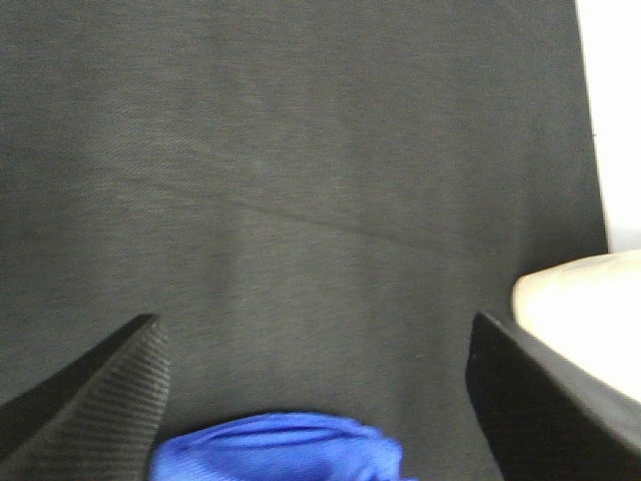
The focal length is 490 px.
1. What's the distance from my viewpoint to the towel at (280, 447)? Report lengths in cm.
30 cm.
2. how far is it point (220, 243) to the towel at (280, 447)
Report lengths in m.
It's about 0.13 m.
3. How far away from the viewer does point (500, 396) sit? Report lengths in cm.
The camera is 10 cm from point (500, 396).
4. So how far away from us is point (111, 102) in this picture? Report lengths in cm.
That's 27 cm.
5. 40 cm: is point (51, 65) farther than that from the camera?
No
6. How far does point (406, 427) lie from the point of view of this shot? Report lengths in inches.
Depth: 15 in.
